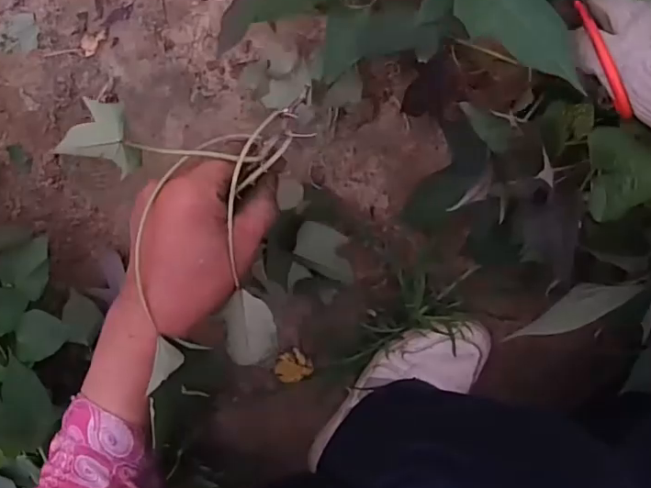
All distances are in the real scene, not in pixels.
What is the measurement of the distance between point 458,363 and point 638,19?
0.353 meters

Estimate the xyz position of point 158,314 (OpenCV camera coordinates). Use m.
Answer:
(-0.092, 0.041, 0.304)

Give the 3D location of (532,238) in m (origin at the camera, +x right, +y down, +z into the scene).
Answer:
(0.139, -0.002, 0.362)

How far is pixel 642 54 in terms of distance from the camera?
29.0 centimetres

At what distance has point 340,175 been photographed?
0.518 metres

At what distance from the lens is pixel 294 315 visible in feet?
1.785

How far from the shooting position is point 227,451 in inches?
22.39

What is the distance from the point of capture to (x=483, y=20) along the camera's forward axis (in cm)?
31.4

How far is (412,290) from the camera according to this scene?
537 millimetres

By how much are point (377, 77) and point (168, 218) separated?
26.2 cm

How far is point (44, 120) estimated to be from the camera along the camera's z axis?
47.3cm

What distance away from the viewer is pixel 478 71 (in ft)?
1.444

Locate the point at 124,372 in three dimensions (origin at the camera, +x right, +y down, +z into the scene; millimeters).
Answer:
(-116, 77, 309)

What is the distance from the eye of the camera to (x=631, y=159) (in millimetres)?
302
